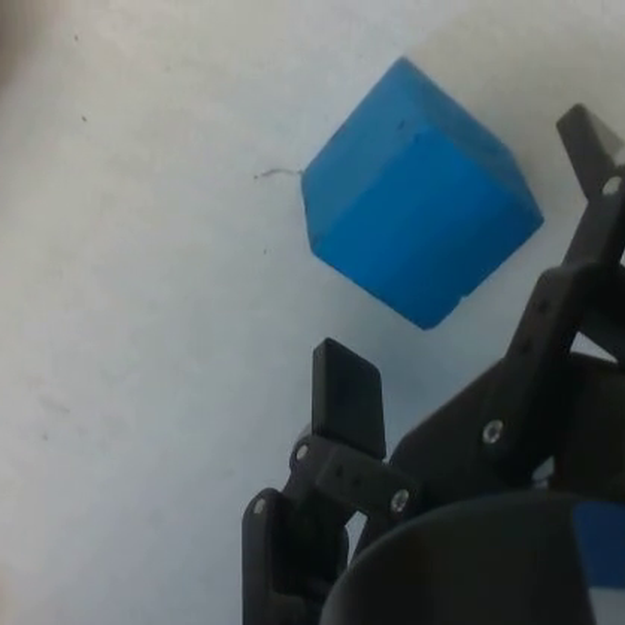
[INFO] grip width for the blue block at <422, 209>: 6.7 centimeters.
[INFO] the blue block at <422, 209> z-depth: 25.3 centimeters.
